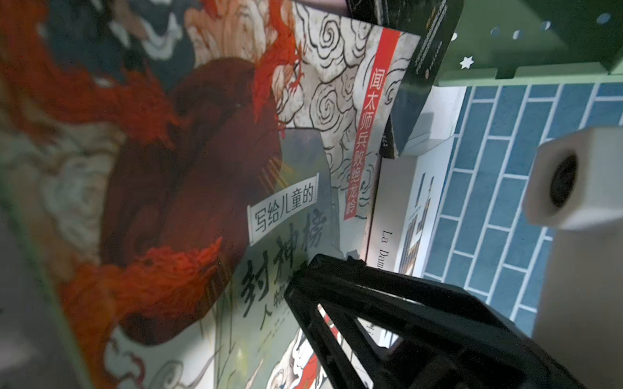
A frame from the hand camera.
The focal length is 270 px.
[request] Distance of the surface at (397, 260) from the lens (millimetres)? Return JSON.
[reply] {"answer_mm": 242}
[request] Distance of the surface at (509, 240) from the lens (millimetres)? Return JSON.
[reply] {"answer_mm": 566}
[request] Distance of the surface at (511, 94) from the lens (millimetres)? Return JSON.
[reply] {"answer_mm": 586}
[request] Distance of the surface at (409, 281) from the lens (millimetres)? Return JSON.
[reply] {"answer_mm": 119}
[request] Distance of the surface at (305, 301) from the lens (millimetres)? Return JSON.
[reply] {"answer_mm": 117}
